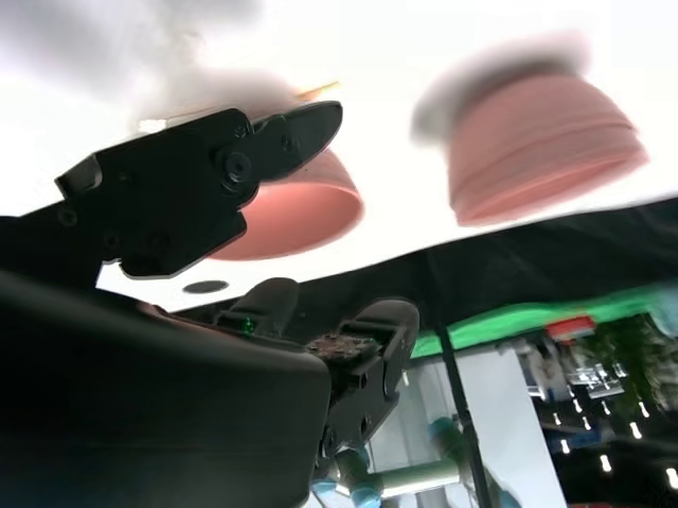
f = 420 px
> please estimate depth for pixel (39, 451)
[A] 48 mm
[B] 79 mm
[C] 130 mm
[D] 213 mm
A
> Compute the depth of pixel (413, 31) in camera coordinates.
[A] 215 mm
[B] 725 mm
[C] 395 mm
A
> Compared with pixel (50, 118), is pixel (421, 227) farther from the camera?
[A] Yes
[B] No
A
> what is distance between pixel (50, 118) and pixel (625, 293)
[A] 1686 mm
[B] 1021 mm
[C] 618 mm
B
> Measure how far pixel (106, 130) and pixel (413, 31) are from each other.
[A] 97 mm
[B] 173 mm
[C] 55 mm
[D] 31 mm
B
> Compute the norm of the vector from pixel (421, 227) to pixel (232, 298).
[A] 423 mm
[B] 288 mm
B
